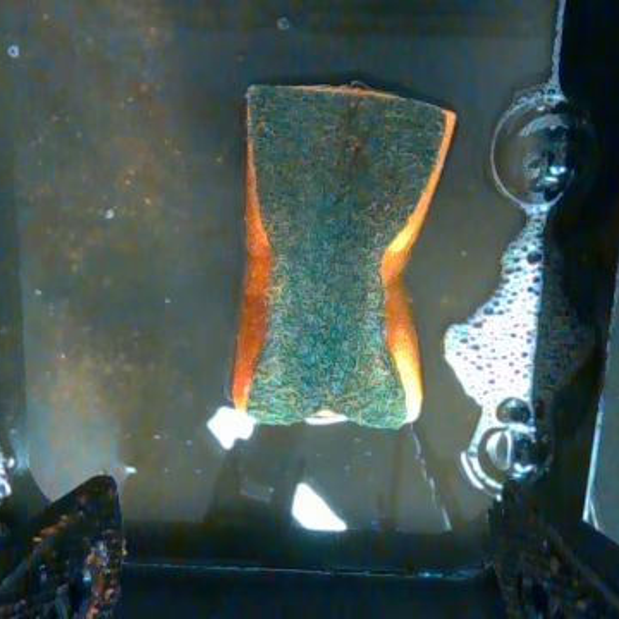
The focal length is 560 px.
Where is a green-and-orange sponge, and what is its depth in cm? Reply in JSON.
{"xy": [329, 258], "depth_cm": 14.2}
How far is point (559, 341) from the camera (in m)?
0.164
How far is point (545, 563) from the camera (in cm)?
7.7
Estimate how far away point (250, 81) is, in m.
0.161
